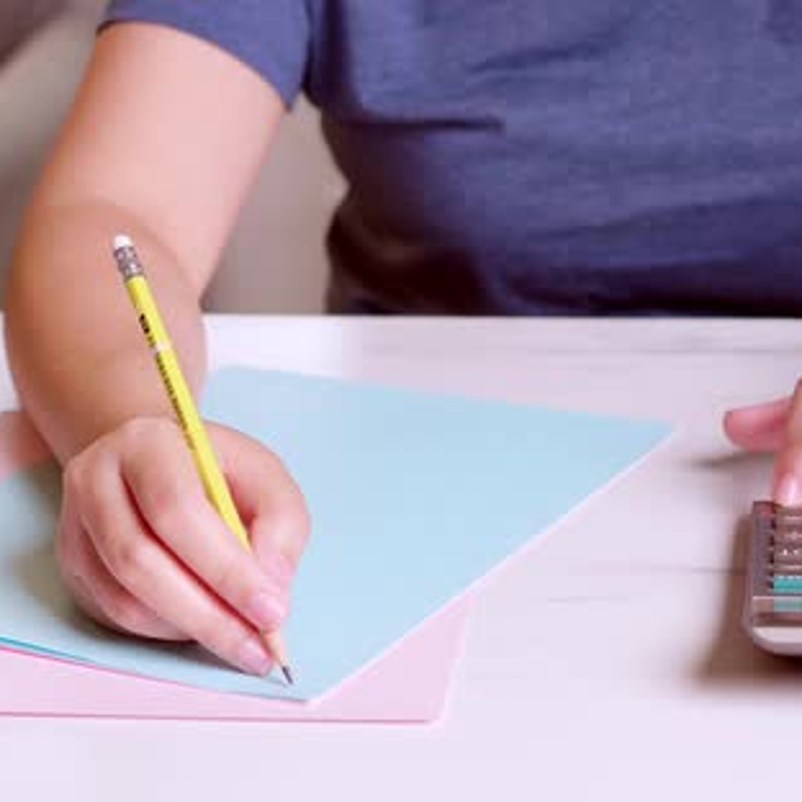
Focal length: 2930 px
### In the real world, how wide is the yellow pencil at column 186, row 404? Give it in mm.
approximately 6 millimeters

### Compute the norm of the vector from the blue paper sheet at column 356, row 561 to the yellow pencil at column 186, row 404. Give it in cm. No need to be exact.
approximately 9 centimeters

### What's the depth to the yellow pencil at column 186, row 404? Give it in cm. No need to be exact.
approximately 101 centimeters

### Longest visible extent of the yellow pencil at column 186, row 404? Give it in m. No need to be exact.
approximately 0.17 meters

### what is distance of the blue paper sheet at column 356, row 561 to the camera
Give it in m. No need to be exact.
approximately 1.06 meters

